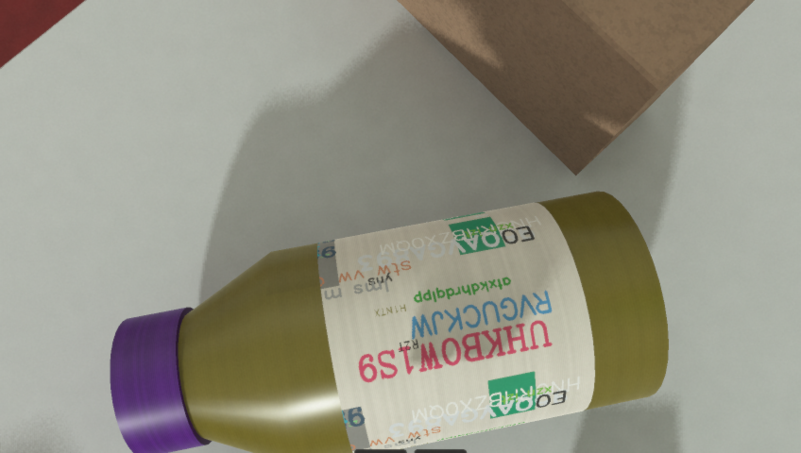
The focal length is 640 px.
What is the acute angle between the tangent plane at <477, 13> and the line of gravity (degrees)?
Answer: 0
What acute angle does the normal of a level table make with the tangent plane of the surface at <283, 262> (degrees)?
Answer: 39
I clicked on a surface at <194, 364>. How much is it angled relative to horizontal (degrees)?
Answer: 27
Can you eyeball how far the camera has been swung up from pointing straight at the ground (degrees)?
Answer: 13
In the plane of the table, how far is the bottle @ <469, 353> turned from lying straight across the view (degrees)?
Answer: 11
